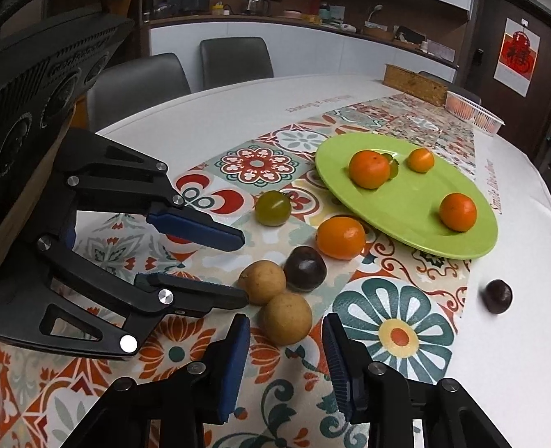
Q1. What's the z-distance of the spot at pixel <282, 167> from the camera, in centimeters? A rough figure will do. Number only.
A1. 27

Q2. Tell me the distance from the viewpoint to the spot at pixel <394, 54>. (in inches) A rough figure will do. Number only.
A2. 56

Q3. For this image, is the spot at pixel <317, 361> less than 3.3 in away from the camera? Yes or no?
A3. no

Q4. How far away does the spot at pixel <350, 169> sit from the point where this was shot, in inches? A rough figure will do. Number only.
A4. 9

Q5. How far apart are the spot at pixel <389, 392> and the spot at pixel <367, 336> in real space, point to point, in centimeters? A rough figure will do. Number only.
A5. 8

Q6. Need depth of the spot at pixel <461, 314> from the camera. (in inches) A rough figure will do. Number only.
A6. 6

